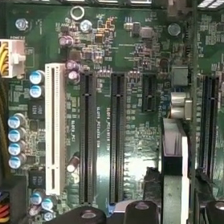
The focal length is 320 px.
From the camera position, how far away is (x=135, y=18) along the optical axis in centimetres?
20.5

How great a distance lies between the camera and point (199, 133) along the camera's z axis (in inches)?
8.31

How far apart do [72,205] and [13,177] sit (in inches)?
1.74

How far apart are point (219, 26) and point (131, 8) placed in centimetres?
6.0

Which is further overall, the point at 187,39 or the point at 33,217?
the point at 33,217

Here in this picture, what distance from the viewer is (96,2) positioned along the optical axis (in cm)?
20.0

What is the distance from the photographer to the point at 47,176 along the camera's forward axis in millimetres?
220

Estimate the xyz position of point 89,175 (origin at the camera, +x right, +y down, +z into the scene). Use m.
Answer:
(-0.014, 0.043, 0.226)

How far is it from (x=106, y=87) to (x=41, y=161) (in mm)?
68

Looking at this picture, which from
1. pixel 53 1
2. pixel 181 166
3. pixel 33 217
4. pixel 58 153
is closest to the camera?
pixel 181 166

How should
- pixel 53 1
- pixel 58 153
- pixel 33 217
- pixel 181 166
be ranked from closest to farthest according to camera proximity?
pixel 181 166, pixel 53 1, pixel 58 153, pixel 33 217

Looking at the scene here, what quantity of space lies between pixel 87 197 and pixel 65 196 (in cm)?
1.5

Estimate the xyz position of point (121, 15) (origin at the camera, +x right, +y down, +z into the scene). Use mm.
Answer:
(6, -64, 205)

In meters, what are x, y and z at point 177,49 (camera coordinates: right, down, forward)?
(0.044, -0.042, 0.205)

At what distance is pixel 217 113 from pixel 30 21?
138 mm

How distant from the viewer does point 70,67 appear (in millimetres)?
209

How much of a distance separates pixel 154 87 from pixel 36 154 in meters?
0.093

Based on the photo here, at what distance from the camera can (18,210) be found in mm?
221

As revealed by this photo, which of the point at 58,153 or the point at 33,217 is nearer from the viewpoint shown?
the point at 58,153

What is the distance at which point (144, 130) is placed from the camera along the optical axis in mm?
218

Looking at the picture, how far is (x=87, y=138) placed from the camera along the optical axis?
222mm

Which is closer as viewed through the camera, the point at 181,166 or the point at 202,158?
the point at 181,166

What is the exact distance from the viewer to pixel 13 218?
0.216 meters
